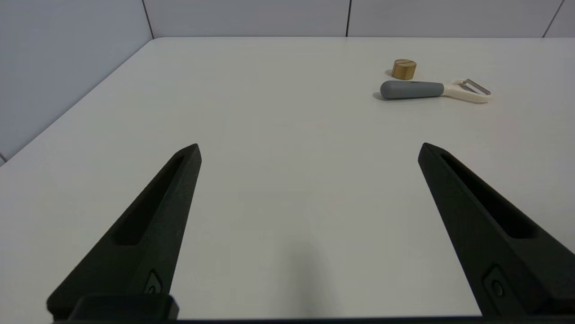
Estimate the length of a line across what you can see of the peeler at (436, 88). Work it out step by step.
Physical span ≈ 15.3 cm
Opposite edges: (381, 86), (490, 91)
Span in the image = sqrt((490 - 381)^2 + (91 - 86)^2) = 109 px
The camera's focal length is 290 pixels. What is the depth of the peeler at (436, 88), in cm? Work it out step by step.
Depth = focal length * physical span / span in the image = 290 * 15.3 / 109 = 40.7 cm
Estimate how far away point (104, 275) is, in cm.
6.5
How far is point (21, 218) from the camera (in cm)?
24.0
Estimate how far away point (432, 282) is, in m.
0.20
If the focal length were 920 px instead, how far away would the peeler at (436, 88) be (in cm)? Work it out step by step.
Depth = focal length * physical span / span in the image = 920 * 15.3 / 109 = 129.1 cm
